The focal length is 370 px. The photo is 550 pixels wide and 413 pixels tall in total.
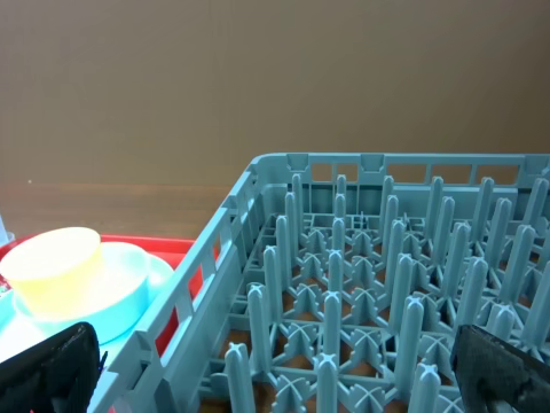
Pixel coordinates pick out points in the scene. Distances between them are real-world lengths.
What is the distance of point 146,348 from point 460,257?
0.283 meters

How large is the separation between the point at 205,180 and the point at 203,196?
46 millimetres

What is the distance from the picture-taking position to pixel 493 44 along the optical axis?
0.489m

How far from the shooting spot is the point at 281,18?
522 millimetres

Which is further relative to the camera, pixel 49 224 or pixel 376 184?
pixel 49 224

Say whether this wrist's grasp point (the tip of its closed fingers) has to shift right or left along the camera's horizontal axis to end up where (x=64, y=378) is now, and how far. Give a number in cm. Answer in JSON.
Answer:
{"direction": "left", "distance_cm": 4.6}

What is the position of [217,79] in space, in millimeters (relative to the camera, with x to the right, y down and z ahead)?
(-90, -197, 577)

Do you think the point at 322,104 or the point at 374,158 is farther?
the point at 322,104

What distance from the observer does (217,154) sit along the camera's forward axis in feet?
2.071

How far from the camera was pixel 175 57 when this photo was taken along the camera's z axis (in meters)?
0.573

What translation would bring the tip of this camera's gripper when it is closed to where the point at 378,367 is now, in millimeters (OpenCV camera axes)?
(81, 91, 194)

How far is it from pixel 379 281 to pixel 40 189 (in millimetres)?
642

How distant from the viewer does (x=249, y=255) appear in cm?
43.0

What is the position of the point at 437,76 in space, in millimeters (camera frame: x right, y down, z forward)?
(228, -183, 518)

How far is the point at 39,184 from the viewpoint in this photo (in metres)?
0.724

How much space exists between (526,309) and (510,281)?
0.028m

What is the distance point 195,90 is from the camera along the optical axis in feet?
1.937

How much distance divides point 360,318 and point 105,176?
0.556 meters

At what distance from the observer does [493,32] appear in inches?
19.04

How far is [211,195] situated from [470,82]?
424 mm

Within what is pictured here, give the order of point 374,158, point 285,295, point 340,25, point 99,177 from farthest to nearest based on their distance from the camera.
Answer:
1. point 99,177
2. point 340,25
3. point 374,158
4. point 285,295

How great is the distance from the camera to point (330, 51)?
0.528 metres

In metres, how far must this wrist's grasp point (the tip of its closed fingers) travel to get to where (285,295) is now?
0.295

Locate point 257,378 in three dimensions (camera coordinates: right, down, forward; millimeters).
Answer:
(-14, 133, 289)

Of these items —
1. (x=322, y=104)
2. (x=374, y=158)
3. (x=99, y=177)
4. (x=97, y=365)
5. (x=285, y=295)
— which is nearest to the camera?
(x=97, y=365)

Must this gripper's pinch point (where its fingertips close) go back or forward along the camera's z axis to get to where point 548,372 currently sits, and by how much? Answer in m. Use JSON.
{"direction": "back", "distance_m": 0.028}

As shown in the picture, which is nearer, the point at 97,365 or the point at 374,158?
the point at 97,365
